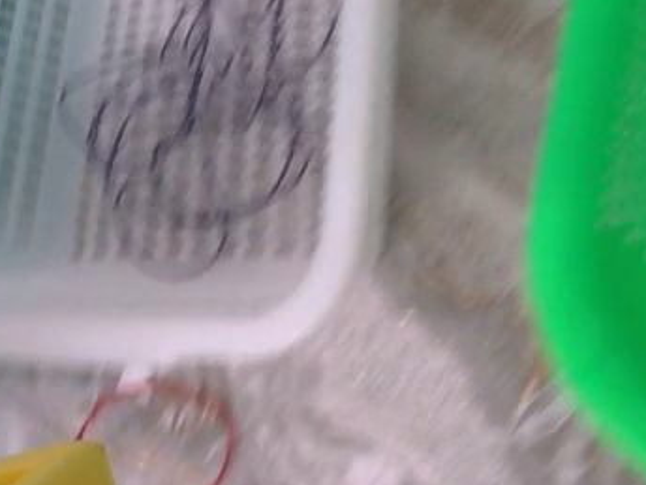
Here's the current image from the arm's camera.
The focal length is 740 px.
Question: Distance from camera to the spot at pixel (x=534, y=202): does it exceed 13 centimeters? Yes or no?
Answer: yes

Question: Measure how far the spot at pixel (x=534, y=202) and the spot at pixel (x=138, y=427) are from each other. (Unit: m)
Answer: approx 0.246 meters

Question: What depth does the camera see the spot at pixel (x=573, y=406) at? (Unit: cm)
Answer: 27.2 centimeters from the camera.

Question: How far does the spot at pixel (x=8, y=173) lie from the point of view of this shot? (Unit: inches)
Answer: It's 15.4 inches away.

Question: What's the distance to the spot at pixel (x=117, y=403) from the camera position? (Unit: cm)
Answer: Maybe 37.5 centimeters.

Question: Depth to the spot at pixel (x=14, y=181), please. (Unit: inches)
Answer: Maybe 15.5 inches.

